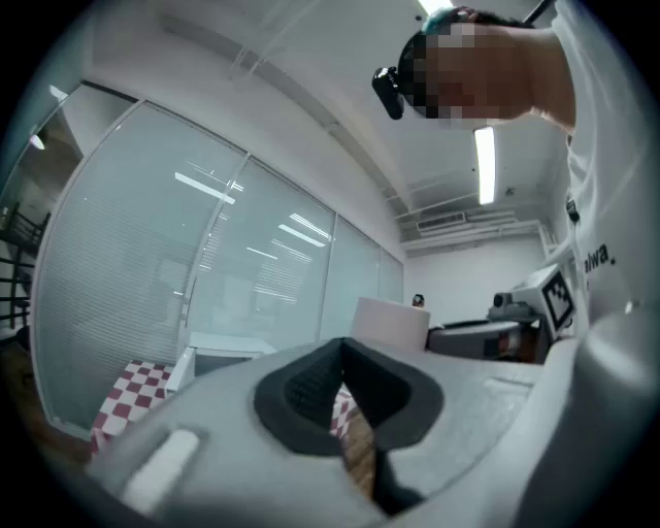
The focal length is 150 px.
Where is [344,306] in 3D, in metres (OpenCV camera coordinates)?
(0.152, 0.552, 1.909)

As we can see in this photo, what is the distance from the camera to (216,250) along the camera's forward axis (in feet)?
3.19

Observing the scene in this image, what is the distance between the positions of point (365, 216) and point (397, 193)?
3.156 ft

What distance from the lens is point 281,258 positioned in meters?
1.36

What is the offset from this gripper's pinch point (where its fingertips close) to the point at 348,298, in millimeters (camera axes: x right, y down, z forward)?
(188, 406, 1859)

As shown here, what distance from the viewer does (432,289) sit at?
312.4cm

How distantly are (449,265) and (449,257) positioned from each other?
198 mm

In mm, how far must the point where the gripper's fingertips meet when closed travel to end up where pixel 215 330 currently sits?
1222

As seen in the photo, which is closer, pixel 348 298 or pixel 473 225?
pixel 348 298

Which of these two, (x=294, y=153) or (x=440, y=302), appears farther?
(x=440, y=302)

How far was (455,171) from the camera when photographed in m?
2.07

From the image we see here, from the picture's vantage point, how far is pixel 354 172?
2389 mm

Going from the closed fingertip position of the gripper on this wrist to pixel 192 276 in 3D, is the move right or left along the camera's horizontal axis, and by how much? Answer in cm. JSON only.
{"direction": "left", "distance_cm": 94.8}

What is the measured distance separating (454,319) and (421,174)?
9.676 ft

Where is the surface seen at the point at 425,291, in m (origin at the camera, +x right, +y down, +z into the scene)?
(2.099, 0.645, 3.202)

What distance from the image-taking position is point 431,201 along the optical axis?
9.376ft

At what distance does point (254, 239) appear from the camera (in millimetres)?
1197

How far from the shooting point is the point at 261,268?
4.002 feet

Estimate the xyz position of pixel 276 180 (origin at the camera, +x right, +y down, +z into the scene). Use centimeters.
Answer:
(-55.9, -82.2, 140.1)

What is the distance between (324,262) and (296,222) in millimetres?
537

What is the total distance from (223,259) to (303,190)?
1.11 m

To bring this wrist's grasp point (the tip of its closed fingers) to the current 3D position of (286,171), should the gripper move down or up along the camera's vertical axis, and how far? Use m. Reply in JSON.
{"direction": "up", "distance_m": 1.018}

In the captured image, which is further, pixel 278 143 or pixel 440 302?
pixel 440 302

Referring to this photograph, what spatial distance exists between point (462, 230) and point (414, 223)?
1.18 m

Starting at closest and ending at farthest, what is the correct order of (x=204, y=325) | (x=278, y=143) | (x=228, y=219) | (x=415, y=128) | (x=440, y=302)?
(x=204, y=325)
(x=228, y=219)
(x=278, y=143)
(x=415, y=128)
(x=440, y=302)

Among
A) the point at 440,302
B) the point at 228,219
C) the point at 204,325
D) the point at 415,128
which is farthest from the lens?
the point at 440,302

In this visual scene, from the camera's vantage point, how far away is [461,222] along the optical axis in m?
2.33
